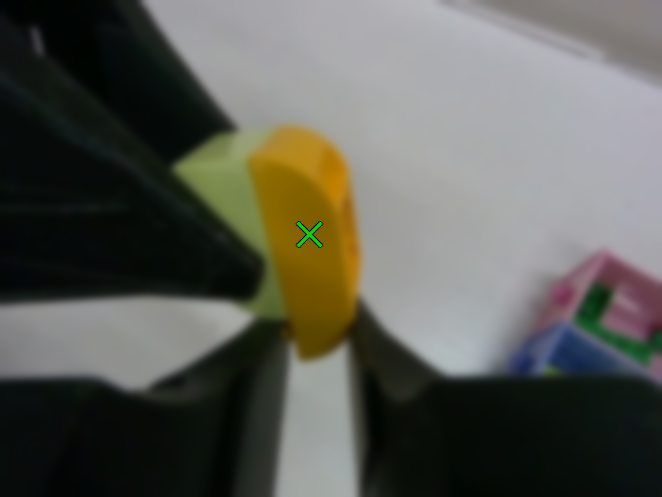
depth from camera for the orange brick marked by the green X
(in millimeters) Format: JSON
{"value_mm": 107}
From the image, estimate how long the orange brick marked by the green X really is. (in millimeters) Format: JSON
{"value_mm": 67}
